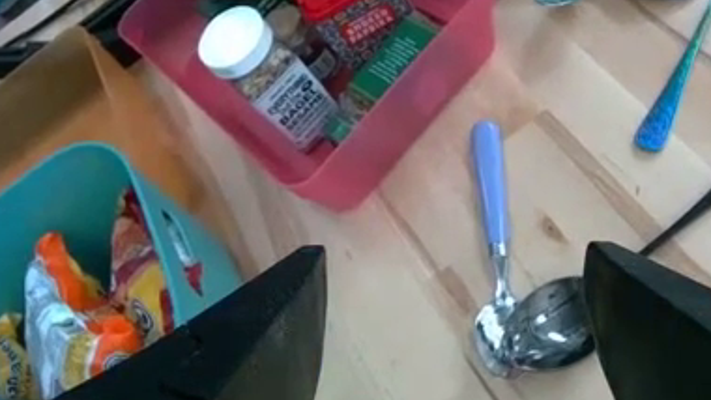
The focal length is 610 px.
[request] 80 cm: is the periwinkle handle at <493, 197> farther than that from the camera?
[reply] No
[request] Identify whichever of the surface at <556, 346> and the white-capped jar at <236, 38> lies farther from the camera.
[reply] white-capped jar at <236, 38>
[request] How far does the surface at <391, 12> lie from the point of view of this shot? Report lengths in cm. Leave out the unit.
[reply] 40
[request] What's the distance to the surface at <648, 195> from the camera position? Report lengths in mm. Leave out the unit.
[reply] 334
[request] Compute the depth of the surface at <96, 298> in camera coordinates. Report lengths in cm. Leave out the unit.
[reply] 38
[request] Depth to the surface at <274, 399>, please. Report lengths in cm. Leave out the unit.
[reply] 8
